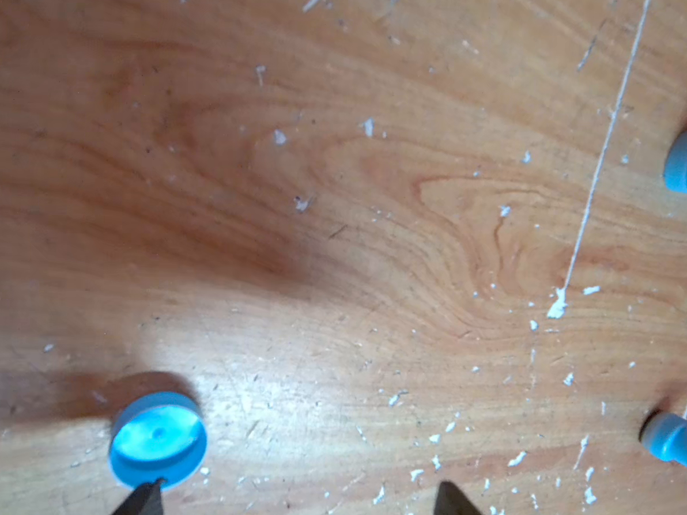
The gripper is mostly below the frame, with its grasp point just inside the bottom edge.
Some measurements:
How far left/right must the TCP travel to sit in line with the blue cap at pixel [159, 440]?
left by 3.9 centimeters

